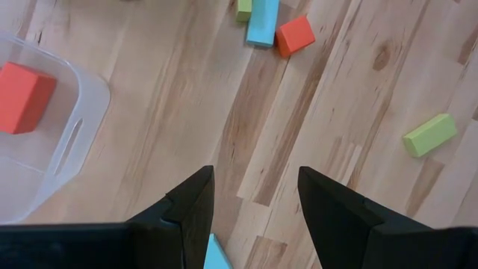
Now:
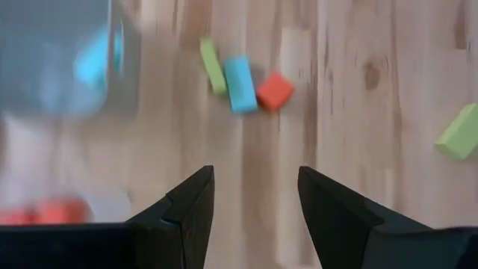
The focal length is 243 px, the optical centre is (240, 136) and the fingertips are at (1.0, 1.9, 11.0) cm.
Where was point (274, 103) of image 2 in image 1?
[290, 47]
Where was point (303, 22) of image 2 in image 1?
out of view
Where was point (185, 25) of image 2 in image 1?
out of view
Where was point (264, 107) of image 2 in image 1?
[277, 47]
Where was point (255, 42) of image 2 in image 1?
out of view
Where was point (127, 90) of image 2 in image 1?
out of view
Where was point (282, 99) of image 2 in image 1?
[299, 46]
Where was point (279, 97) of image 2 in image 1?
[297, 43]
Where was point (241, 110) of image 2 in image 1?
[255, 41]
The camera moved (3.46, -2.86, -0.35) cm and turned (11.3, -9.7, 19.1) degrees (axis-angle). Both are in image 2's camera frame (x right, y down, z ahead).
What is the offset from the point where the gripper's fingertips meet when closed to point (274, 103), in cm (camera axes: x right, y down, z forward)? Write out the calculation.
Match in image 1: (290, 47)
Lens distortion: small
With the camera's turn undone = (290, 47) rotated by (-11.3, 9.7, -19.1) degrees = (306, 77)
Disparity in x = 306 - 274 = 32 px
Pixels from centre = 306 - 240 = 66 px
Depth = (focal length * move right - pixels from centre * move ahead) / disparity = (243 * 3.46 - 66 * (-0.35)) / 32 = (840.78 - (-23.1)) / 32 = 863.88 / 32 = 27.0 cm
Right of the camera = (x - centre x) * depth / focal length = (274 - 240) * 27.0 / 243 = 3.8 cm
Down from the camera = (y - centre y) * depth / focal length = (103 - 136) * 27.0 / 243 = -3.7 cm
Offset = (right, down, depth) - fingertips = (3.8, -3.7, 27.0) - (1.0, 1.9, 11.0) = (2.8, -5.6, 16.0) cm
Would closing now pinch that exact spot? no
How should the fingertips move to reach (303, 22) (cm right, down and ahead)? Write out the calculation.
Match in image 1: out of view, so can't triangulate
Depth by eye: about 30.1 cm
Right of the camera: about 7.9 cm
Down from the camera: about -14.3 cm
Offset = (right, down, depth) - fingertips = (7.9, -14.3, 30.1) - (1.0, 1.9, 11.0) = (6.9, -16.2, 19.1) cm
Would closing now pinch that exact spot? no
